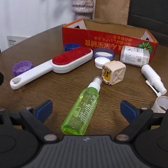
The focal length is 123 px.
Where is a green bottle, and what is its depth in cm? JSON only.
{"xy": [82, 110], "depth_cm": 16.4}
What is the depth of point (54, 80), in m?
0.27
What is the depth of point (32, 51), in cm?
38.8
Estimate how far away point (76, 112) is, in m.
0.16
